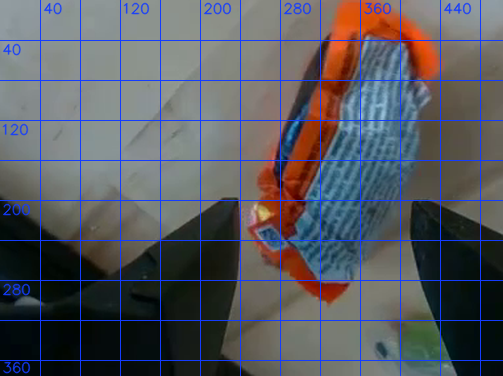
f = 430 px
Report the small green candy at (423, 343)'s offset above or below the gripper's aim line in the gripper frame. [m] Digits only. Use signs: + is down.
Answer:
0.061
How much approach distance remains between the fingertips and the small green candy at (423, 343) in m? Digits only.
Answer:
0.019
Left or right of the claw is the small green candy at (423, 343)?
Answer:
right
